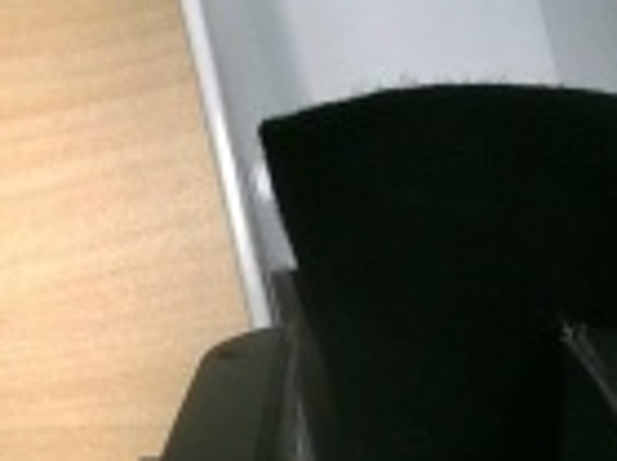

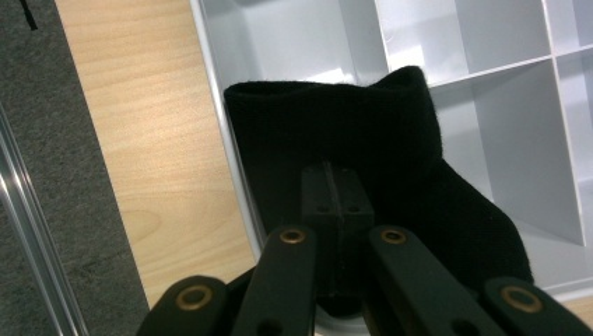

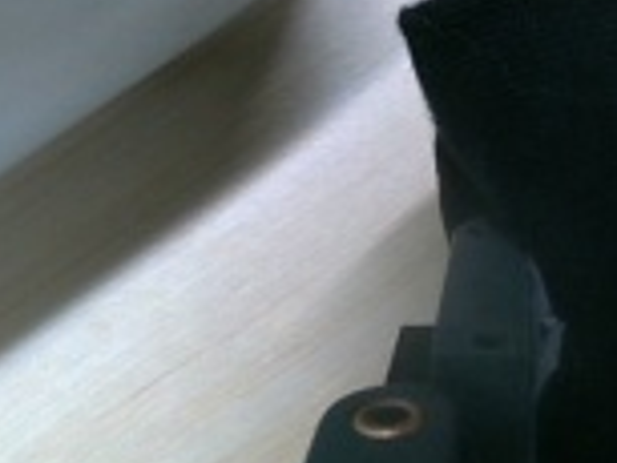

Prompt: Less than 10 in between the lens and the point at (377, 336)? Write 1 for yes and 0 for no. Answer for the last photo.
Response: 1

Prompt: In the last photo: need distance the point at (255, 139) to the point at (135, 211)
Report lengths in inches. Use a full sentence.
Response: The point at (255, 139) and the point at (135, 211) are 1.0 in apart.

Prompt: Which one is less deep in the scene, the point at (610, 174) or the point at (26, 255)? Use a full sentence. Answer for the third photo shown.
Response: Looking at the point at (610, 174) and the point at (26, 255), what sits nearer the lens is the point at (610, 174).

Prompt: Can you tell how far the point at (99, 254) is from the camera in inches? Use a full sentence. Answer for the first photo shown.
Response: Seen from the camera, the point at (99, 254) lies at a depth of 8.3 in.

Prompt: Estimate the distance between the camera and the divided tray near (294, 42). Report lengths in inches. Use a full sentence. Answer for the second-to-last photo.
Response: In camera coordinates, the divided tray near (294, 42) has a depth of 6.7 in.

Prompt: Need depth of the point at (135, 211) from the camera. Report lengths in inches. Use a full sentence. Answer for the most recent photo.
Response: The point at (135, 211) is at a depth of 6.7 in.

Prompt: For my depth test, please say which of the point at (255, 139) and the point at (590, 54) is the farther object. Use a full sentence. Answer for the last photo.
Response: Ranking the point at (255, 139) and the point at (590, 54) by depth, the farther comes out as the point at (255, 139).

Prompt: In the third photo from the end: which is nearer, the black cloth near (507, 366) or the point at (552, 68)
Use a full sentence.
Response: Comparing how far the black cloth near (507, 366) and the point at (552, 68) are from the camera, the nearer is the black cloth near (507, 366).

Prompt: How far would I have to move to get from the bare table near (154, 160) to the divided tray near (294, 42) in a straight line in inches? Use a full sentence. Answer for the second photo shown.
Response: distance from the bare table near (154, 160) to the divided tray near (294, 42) is roughly 4.1 in

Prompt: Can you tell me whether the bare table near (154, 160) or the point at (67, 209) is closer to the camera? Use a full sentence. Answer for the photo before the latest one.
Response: The nearer to the camera, of the bare table near (154, 160) and the point at (67, 209), is the bare table near (154, 160).

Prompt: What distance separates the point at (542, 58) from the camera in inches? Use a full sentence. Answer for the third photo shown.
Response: The distance between the lens and the point at (542, 58) is 3.3 in.

